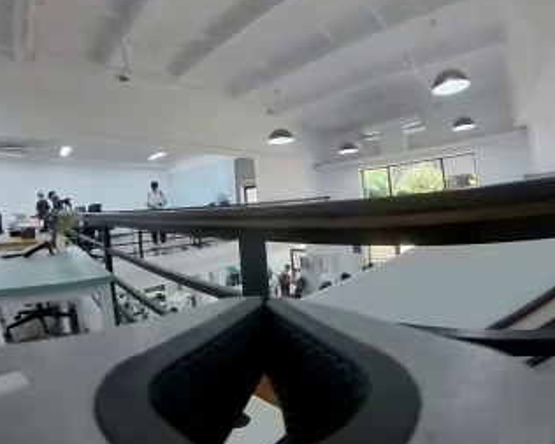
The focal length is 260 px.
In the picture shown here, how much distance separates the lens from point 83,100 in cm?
345.9

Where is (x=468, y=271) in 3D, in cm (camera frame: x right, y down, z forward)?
(121.0, 35.7, 152.2)

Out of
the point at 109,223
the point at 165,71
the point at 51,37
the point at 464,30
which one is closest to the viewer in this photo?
the point at 109,223

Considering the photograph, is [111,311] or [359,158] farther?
[359,158]

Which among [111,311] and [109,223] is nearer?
[111,311]

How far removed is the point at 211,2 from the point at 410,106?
183.99 inches

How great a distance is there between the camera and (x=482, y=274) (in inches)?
57.77

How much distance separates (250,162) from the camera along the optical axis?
5.46m

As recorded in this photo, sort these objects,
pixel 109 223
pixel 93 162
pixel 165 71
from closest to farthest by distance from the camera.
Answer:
pixel 109 223, pixel 165 71, pixel 93 162

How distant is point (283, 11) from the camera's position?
2.90 m

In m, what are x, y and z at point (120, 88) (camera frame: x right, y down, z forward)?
(-2.761, -2.226, 3.776)

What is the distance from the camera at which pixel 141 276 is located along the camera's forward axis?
4757 mm

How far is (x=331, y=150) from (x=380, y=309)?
4738mm

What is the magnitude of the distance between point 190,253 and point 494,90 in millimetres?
6905

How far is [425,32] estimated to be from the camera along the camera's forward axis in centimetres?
314.7

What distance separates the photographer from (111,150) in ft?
15.65

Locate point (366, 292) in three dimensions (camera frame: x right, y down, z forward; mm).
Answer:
(624, 510, 1856)

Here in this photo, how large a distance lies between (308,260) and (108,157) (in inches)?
237.13

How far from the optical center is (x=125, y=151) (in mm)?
4894

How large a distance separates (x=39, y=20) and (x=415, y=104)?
6989mm

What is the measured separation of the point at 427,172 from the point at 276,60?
3949 millimetres

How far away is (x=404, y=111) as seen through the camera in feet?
17.41

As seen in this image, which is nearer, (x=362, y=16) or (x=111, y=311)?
(x=111, y=311)
